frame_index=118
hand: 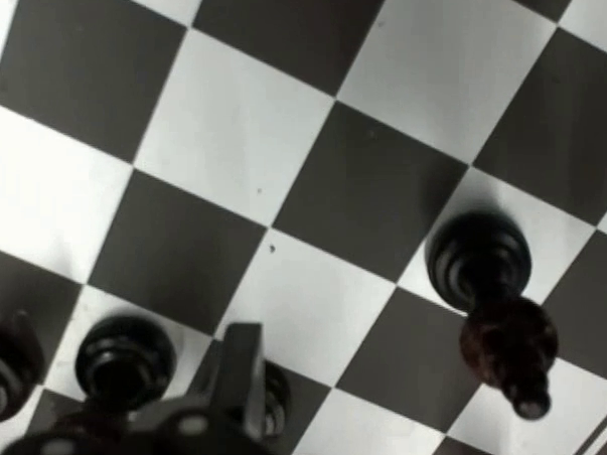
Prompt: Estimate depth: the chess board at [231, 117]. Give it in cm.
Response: 19.2 cm.

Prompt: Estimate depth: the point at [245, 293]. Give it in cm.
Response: 21.2 cm.

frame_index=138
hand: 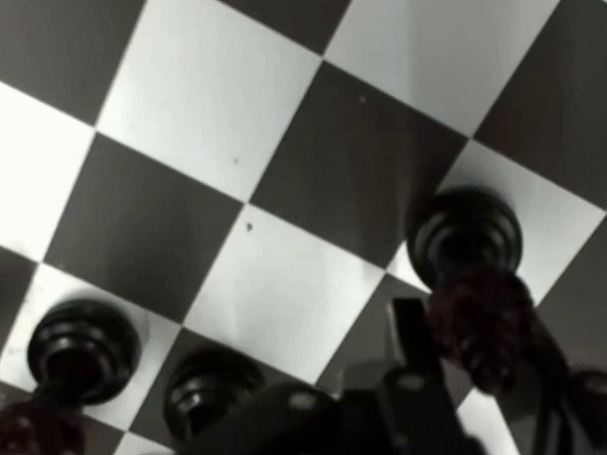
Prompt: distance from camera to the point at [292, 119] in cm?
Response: 17.6 cm.

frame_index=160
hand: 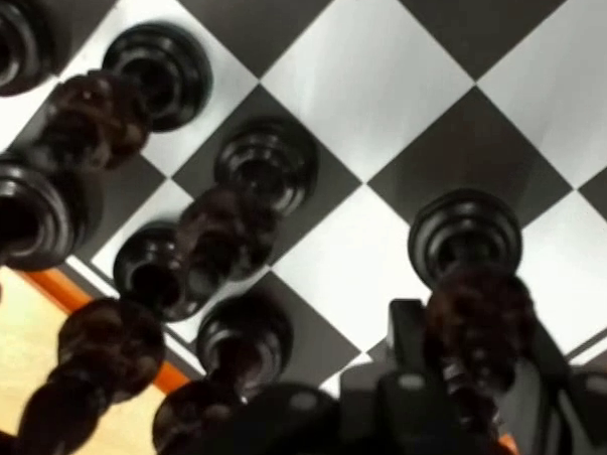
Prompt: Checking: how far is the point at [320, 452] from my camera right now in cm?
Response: 11.2 cm.

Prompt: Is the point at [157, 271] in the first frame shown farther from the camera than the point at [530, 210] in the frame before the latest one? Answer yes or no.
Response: Yes.

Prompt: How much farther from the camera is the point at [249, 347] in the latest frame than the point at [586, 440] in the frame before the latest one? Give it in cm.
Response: 10.7 cm.

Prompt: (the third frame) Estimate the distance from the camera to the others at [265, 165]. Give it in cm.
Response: 19.7 cm.

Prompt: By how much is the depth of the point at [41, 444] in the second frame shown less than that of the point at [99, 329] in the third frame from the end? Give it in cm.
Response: 6.3 cm.

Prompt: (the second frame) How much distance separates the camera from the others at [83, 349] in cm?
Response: 18.9 cm.

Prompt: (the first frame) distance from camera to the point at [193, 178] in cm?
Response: 19.9 cm.

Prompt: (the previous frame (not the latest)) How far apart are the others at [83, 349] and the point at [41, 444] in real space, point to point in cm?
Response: 3.8 cm.

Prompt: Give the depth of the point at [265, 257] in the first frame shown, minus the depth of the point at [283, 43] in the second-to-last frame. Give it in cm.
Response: 3.8 cm.

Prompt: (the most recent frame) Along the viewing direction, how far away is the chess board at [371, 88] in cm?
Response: 19.5 cm.

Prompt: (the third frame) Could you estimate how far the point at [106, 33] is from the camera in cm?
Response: 20.3 cm.

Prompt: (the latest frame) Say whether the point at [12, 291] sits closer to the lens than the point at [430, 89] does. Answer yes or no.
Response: No.

